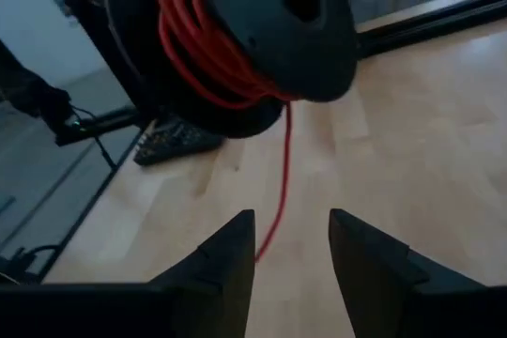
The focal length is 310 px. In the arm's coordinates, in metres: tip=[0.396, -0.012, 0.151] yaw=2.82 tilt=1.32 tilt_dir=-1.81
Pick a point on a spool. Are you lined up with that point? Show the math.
Spool: pixel (251, 47)
Spot straight below the gripper: (292, 222)
Offset right in the image: about 0.006 m (measured in the arm's xy plane; from this camera angle, the point appears left of the landing spot)
Offset up in the image: about -0.003 m
Image right, in the arm's axes = (cos(yaw), sin(yaw)) = (cos(2.82), sin(2.82)) = (-0.949, 0.316)
Image up, in the arm's axes = (-sin(yaw), cos(yaw)) = (-0.316, -0.949)
Move = offset right * image right + offset up * image up = 0.006 * (-0.949, 0.316) + (-0.003) * (-0.316, -0.949) = (-0.005, 0.005) m
New position = tip + move = (0.396, -0.012) + (-0.005, 0.005) = (0.391, -0.007) m
Length of the move = sqrt((-0.005)^2 + 0.005^2) = 0.007 m
Lined up (within 0.02 m)? 0.007 < 0.02, so yes
